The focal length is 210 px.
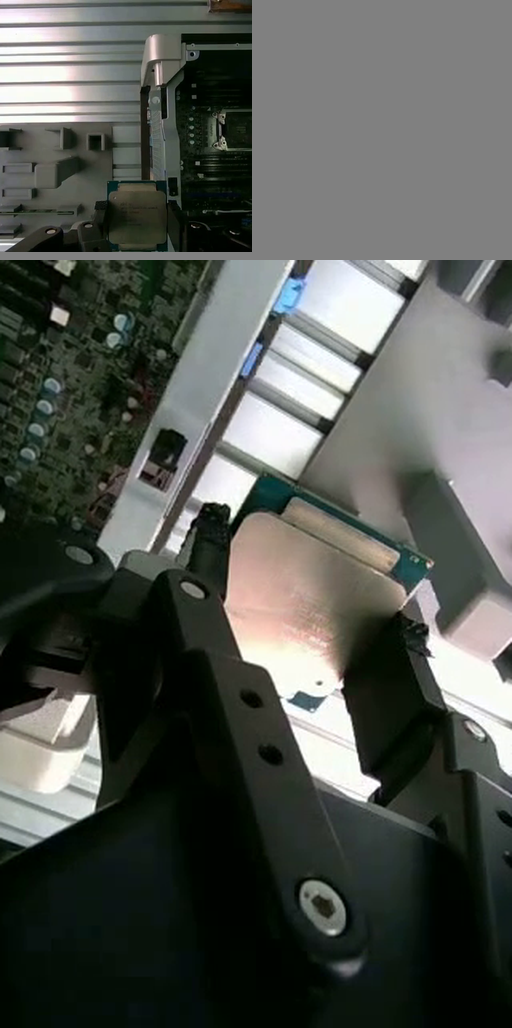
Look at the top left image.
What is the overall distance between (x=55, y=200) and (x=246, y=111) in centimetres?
38.1

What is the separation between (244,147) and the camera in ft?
1.208

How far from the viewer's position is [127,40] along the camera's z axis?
409 mm

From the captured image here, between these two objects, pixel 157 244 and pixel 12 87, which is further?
pixel 12 87

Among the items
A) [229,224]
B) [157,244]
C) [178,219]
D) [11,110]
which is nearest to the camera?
[178,219]

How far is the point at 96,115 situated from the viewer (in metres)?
0.398

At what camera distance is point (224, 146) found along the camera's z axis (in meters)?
0.369

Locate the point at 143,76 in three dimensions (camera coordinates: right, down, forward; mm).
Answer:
(25, -71, 301)

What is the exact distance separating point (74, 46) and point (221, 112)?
30.5 centimetres

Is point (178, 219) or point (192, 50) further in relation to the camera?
point (192, 50)

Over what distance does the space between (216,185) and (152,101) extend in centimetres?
22.2

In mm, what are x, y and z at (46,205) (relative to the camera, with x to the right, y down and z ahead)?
(-145, 146, 378)

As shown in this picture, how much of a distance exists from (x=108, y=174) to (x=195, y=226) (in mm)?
284

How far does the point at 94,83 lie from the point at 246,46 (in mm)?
259

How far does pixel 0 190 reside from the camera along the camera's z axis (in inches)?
14.76

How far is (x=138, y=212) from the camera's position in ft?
0.493

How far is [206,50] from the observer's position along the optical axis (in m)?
0.232

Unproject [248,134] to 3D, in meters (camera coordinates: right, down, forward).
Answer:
(0.219, 0.015, 0.370)

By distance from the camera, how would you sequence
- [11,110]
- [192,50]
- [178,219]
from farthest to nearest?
[11,110]
[192,50]
[178,219]

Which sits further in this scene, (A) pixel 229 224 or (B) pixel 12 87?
(B) pixel 12 87

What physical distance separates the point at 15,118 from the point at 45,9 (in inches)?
8.86

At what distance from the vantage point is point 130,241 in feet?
0.487

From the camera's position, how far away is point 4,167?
1.229ft
